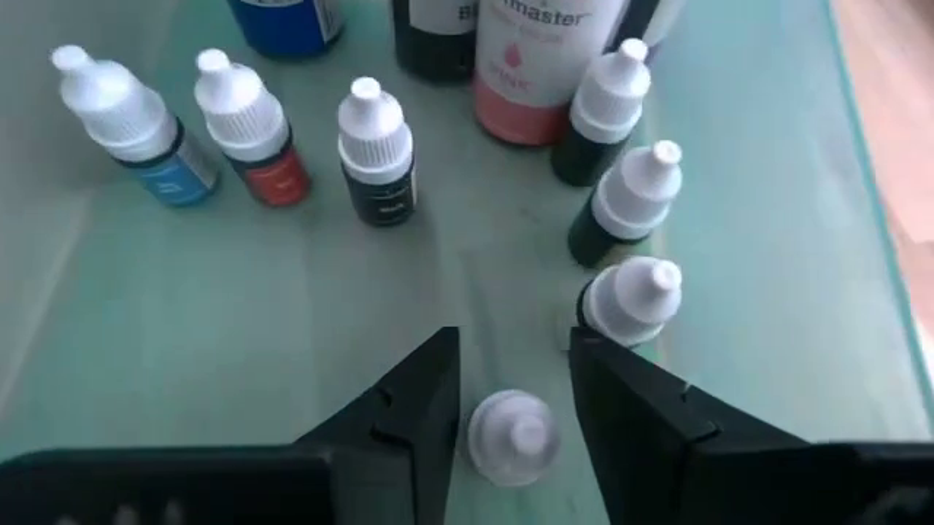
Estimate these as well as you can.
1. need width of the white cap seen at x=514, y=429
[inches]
0.8 inches
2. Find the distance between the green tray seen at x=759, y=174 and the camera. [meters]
0.167 meters
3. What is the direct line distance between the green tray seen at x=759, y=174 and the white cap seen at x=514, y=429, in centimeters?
13.4 centimeters
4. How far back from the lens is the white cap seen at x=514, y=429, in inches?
3.7 inches
